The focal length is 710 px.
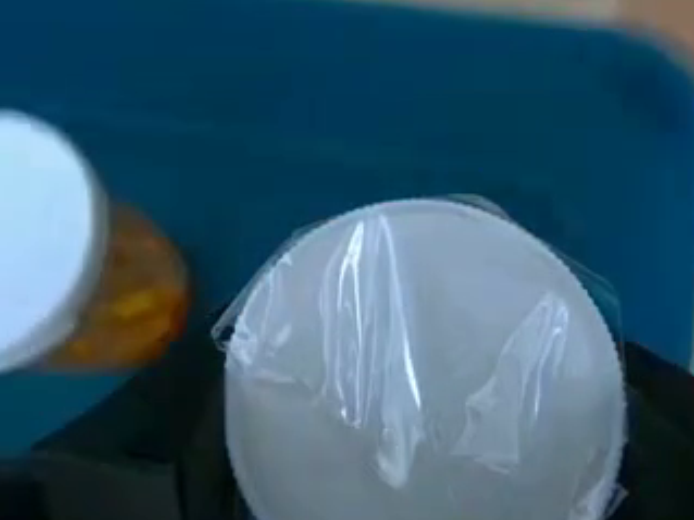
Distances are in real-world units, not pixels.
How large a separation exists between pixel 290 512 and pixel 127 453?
0.029m

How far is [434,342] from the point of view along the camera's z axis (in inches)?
3.47

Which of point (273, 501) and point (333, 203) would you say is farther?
point (333, 203)

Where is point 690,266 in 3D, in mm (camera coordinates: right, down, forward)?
(59, 1, 121)

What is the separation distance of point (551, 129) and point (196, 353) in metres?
0.108

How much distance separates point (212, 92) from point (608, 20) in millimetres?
112

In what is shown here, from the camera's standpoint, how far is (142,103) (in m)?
0.191

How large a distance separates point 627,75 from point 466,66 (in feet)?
0.104

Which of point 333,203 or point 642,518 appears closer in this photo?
point 642,518

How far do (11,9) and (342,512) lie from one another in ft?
0.449

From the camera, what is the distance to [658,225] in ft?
0.446

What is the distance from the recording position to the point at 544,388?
86 mm

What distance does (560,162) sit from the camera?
0.171m

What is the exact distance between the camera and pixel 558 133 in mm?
161

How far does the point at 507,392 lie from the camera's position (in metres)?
0.086

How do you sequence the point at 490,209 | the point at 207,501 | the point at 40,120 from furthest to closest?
the point at 40,120 > the point at 490,209 > the point at 207,501

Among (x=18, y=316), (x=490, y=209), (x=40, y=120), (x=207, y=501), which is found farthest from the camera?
(x=40, y=120)

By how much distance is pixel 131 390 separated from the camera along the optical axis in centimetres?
7.6

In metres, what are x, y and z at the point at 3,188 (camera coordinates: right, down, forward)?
(-0.062, -0.013, 0.127)

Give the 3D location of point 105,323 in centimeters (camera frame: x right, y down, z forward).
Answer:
(-4.8, 1.2, 14.1)

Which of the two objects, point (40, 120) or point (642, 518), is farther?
point (40, 120)

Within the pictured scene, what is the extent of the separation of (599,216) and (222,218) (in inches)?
3.85

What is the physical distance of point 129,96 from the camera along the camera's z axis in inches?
7.45
